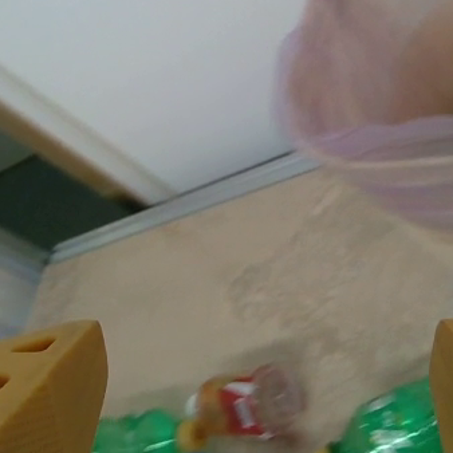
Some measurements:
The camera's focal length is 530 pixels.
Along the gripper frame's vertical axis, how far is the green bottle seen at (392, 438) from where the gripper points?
297 millimeters down
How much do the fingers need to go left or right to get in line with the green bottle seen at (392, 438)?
93 millimeters to the right
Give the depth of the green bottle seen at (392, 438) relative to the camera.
394 millimeters
